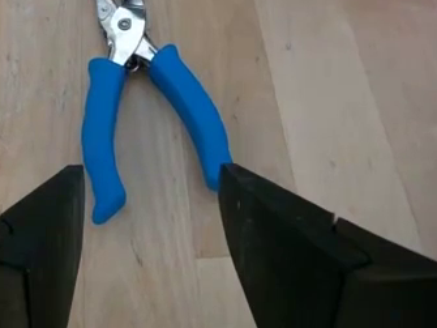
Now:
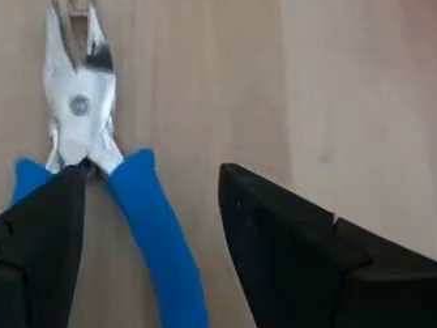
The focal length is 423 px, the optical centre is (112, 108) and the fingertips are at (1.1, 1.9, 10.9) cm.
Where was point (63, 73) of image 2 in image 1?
[110, 10]
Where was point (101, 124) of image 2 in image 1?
[140, 35]
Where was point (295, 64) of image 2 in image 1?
out of view
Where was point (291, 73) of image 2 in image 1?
[259, 2]
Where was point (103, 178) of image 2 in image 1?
[145, 65]
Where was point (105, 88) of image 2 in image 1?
[139, 15]
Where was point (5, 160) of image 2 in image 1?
[78, 70]
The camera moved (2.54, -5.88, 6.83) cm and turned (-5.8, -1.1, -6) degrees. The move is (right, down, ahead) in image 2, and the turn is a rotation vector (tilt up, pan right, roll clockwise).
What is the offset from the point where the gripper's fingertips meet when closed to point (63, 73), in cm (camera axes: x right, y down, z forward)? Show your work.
Match in image 1: (110, 10)
Lens distortion: small
Corrected for the turn = (110, 10) rotated by (5.8, 1.1, 6) degrees = (131, -36)
Disparity in y = -36 − 73 = -109 px
Pixels from centre = -36 − 108 = -144 px
Depth = (focal length × move down − pixels from centre × move ahead) ÷ disparity = (423 × (-5.88) − (-144) × 6.83) ÷ (-109) = (-2487.24 − (-983.52)) ÷ (-109) = -1503.72 ÷ (-109) = 13.8 cm
Right of the camera = (x − centre x) × depth ÷ focal length = (63 − 112) × 13.8 ÷ 423 = -1.6 cm
Down from the camera = (y − centre y) × depth ÷ focal length = (73 − 108) × 13.8 ÷ 423 = -1.1 cm
From the fingertips = (right, down, depth) − fingertips = (-1.6, -1.1, 13.8) − (1.1, 1.9, 10.9) = (-2.7, -3.0, 2.9) cm
Between the fingers? no
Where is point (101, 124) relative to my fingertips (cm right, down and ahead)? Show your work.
Match in image 1: (140, 35)
Lens distortion: small
Corrected for the turn = (140, 35) rotated by (5.8, 1.1, 6) degrees = (159, -6)
Disparity in y = -6 − 124 = -130 px
Pixels from centre = -6 − 108 = -114 px
Depth = (focal length × move down − pixels from centre × move ahead) ÷ disparity = (423 × (-5.88) − (-114) × 6.83) ÷ (-130) = (-2487.24 − (-778.62)) ÷ (-130) = -1708.62 ÷ (-130) = 13.1 cm
Right of the camera = (x − centre x) × depth ÷ focal length = (101 − 112) × 13.1 ÷ 423 = -0.3 cm
Down from the camera = (y − centre y) × depth ÷ focal length = (124 − 108) × 13.1 ÷ 423 = 0.5 cm
From the fingertips = (right, down, depth) − fingertips = (-0.3, 0.5, 13.1) − (1.1, 1.9, 10.9) = (-1.4, -1.4, 2.2) cm
Between the fingers? no
